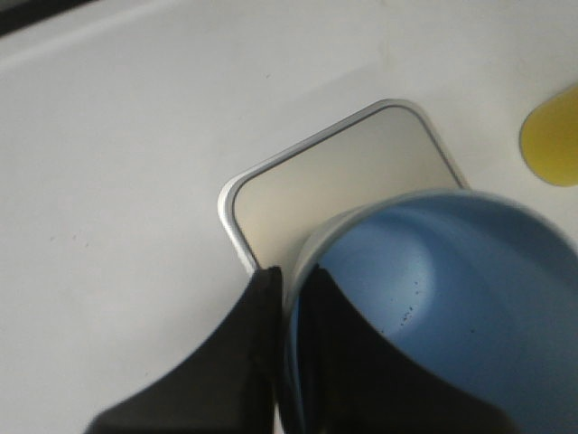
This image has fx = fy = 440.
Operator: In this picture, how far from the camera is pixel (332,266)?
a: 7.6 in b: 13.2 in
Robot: a: 7.6 in
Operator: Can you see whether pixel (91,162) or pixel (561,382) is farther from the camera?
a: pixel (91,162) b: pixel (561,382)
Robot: a: pixel (91,162)
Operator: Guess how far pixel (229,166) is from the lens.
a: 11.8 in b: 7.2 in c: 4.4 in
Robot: a: 11.8 in
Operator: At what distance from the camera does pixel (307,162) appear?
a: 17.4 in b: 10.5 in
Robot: b: 10.5 in
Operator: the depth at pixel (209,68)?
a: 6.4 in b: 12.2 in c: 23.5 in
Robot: b: 12.2 in
